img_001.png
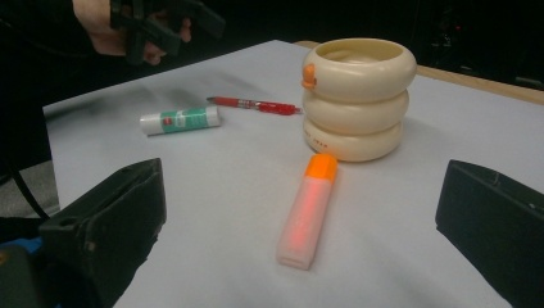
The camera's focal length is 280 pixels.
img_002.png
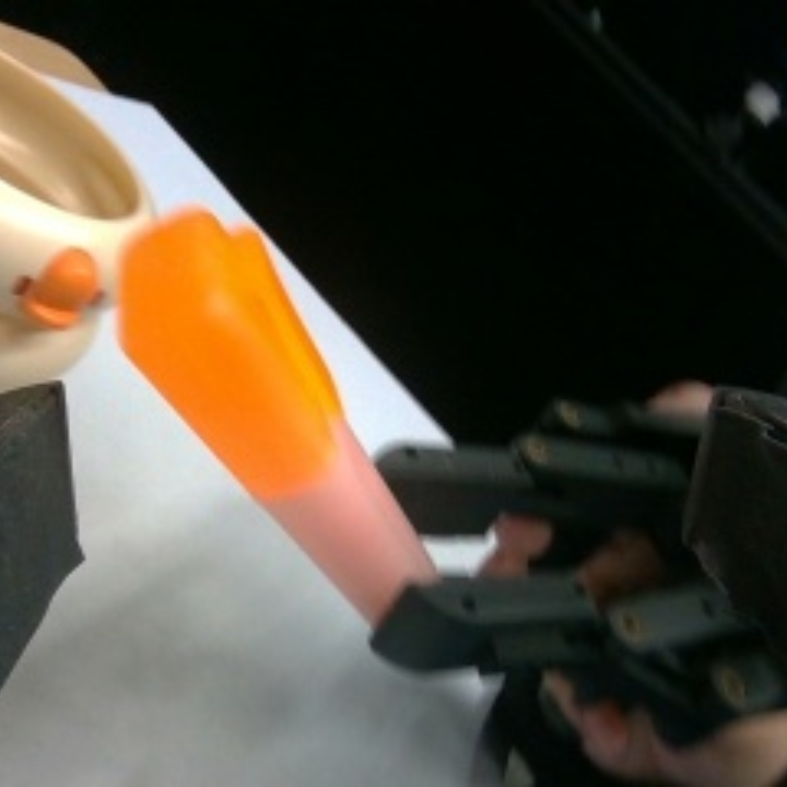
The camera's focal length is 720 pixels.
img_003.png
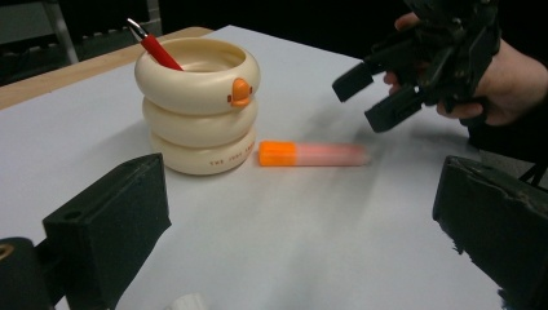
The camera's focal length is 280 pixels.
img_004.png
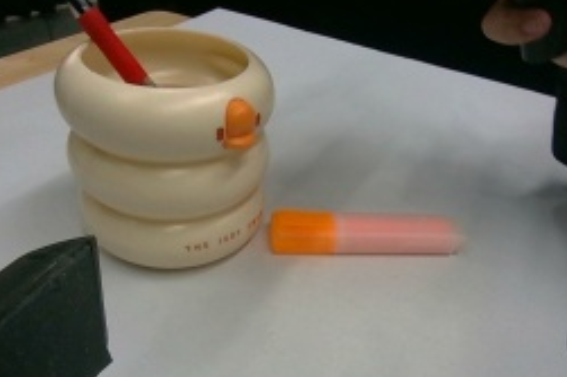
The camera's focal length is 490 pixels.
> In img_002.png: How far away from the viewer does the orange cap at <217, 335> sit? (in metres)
0.089 m.
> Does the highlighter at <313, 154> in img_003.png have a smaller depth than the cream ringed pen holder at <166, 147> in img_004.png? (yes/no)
No.
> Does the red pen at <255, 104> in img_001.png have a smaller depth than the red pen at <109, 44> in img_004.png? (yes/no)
No.
